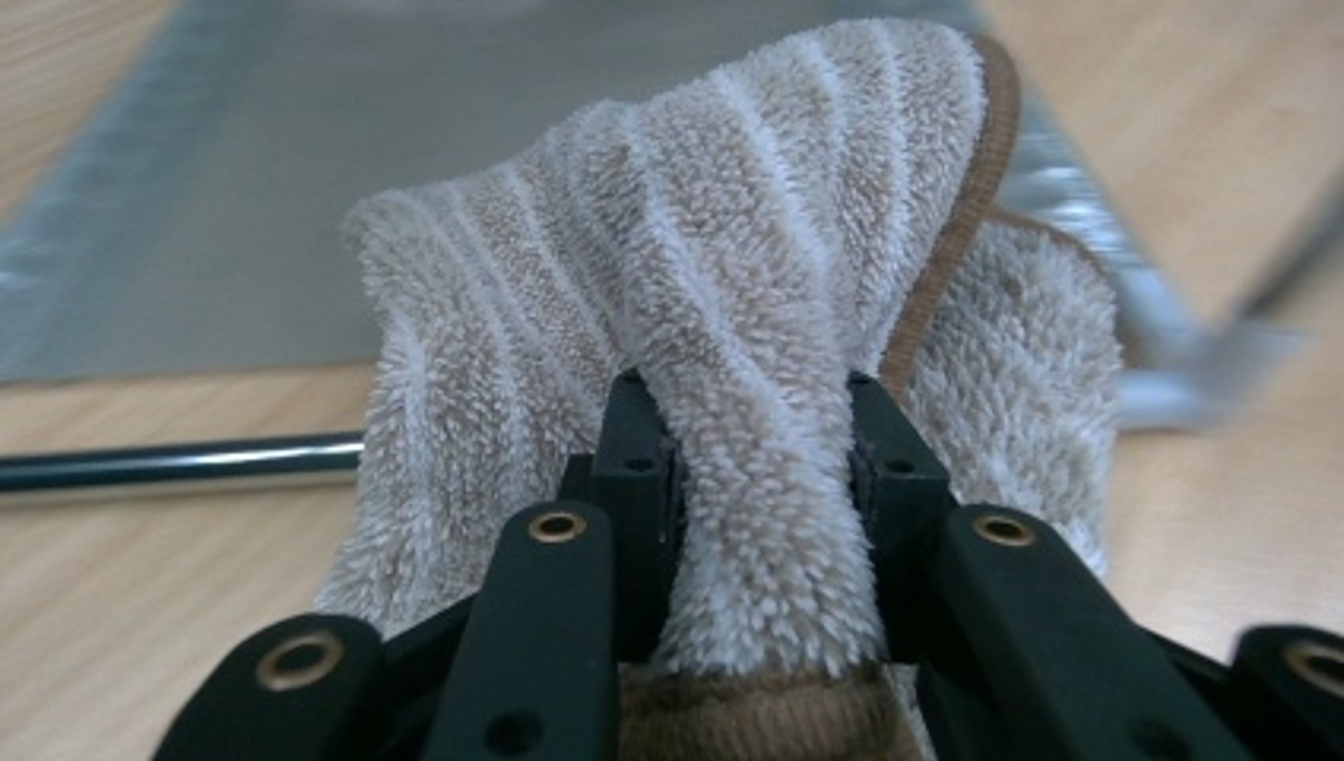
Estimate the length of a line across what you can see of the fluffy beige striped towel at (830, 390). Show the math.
True size ≈ 12.3 cm
Opposite edges: (378, 390), (1107, 390)
Size in pixels = 1107 − 378 = 729 px
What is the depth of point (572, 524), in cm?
7.3
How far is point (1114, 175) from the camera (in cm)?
18.0
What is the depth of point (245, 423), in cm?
14.3
